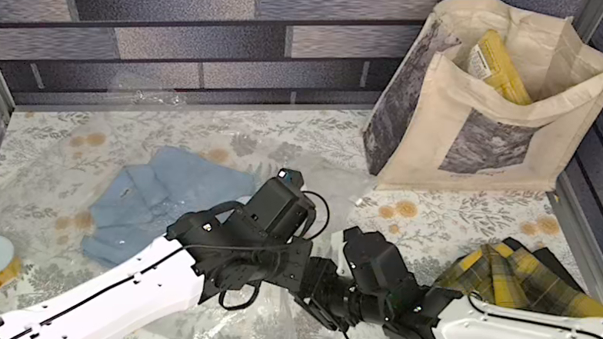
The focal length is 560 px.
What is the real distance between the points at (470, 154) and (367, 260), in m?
0.402
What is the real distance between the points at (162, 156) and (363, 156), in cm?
41.2
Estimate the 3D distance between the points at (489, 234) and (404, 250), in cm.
16.7
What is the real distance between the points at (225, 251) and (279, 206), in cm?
7.9
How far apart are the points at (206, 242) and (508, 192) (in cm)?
77.2
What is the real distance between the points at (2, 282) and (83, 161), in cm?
29.7
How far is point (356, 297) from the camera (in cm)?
75.5
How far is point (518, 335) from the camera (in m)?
0.549
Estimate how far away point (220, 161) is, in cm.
113.7
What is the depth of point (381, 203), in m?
1.081
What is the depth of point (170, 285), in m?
0.513
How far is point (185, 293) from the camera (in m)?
0.526
